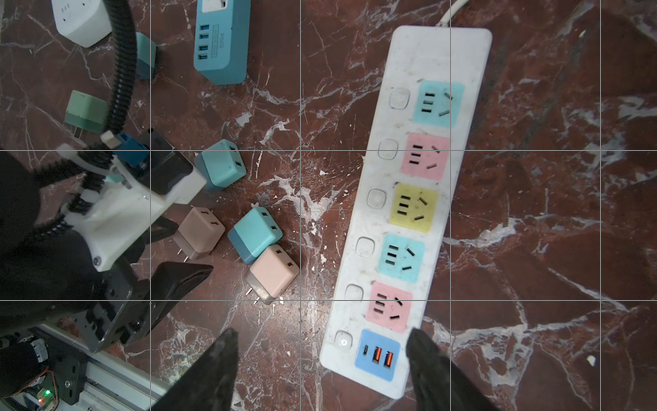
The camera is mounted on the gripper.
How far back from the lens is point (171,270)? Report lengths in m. 0.193 meters
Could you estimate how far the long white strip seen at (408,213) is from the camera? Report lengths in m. 0.200 meters
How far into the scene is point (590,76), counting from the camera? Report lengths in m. 0.191 meters
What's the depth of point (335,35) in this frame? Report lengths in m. 0.251 meters
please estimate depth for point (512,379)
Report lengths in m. 0.203 meters
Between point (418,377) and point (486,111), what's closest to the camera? Point (418,377)
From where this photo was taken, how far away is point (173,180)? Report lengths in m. 0.169 meters
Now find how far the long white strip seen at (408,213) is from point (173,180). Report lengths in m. 0.187 meters
